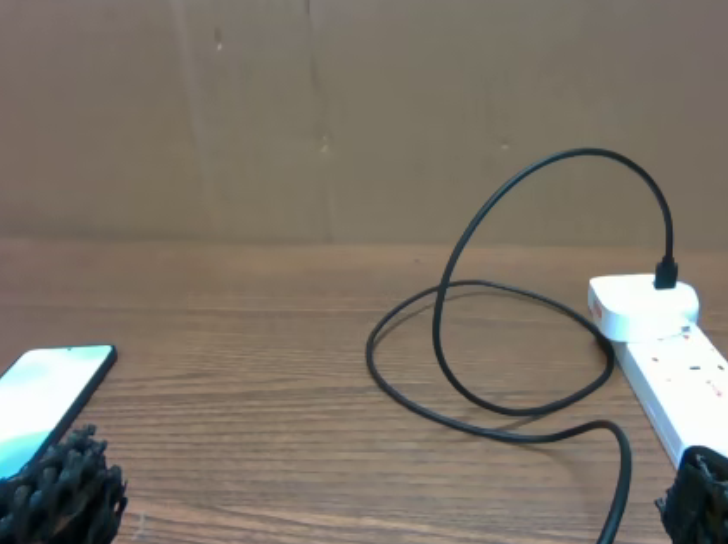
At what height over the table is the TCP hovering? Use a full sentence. The tool tip's height over the table is 0.183 metres.
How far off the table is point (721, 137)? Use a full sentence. Point (721, 137) is 0.115 metres above the table.
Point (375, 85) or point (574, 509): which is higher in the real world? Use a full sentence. Of point (375, 85) and point (574, 509), point (375, 85) is higher.
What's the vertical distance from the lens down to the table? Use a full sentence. The camera is 0.256 metres above the table.
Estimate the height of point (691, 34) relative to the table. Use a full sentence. Measured up from the table, point (691, 34) is at 0.210 metres.
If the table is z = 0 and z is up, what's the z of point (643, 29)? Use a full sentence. Relative to the table, the height of point (643, 29) is 0.215 metres.
